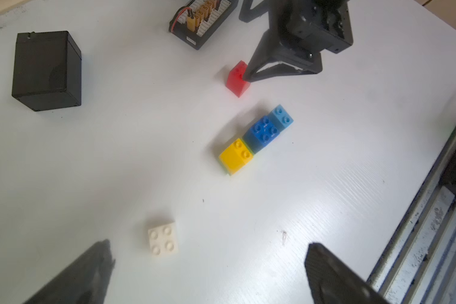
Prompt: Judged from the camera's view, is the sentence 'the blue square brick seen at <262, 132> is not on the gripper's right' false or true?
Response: False

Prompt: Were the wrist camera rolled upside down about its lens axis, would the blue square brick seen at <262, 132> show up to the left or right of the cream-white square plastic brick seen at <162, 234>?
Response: Left

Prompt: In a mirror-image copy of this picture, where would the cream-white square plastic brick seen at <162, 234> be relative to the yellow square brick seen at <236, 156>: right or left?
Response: Right

